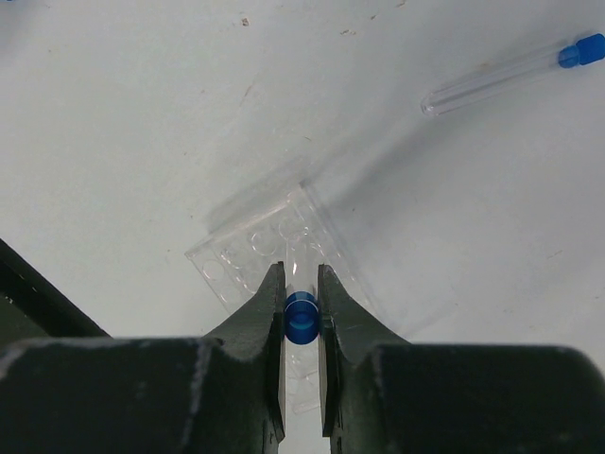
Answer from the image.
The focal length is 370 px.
<question>Which is at less depth: the loose tube at (506, 75) or the point at (55, 57)?</question>
<answer>The loose tube at (506, 75)</answer>
<question>The point at (499, 85) is how far from the camera?</question>
<answer>Roughly 0.198 metres</answer>
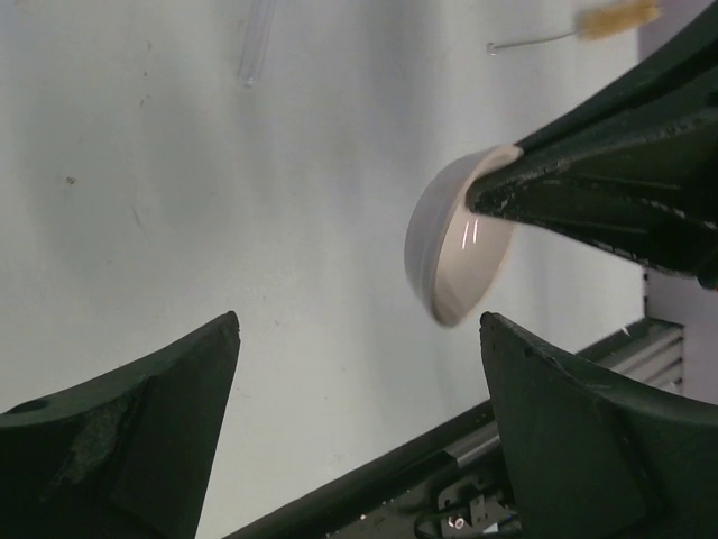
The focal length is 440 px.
<question>The point at (307, 45) is how far from the camera?</question>
<answer>Roughly 0.285 metres</answer>
